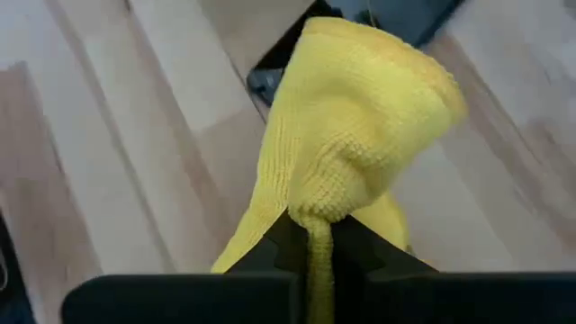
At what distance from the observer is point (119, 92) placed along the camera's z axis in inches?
7.85

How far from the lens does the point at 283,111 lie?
102 mm

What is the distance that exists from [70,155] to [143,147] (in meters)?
0.053

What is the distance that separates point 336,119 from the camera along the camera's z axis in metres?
0.088

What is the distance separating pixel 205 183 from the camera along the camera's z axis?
0.184 meters

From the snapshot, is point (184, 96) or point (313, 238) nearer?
point (313, 238)

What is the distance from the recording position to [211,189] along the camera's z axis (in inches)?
7.21

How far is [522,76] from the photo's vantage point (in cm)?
17.4

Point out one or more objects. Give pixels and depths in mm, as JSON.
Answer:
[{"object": "cloth", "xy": [313, 216], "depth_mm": 80}]

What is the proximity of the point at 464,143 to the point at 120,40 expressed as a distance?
0.787 feet

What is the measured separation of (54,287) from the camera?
0.605 ft

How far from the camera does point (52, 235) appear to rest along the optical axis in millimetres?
189

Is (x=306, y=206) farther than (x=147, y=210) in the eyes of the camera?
No

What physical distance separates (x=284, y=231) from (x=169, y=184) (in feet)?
0.443

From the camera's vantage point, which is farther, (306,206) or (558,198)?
(558,198)

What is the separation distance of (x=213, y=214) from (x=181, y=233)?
0.078 ft

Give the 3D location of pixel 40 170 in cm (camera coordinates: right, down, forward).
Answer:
(-16.9, 0.5, 19.6)

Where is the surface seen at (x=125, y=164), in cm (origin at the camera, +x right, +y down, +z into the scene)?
(-10.7, 0.1, 19.1)
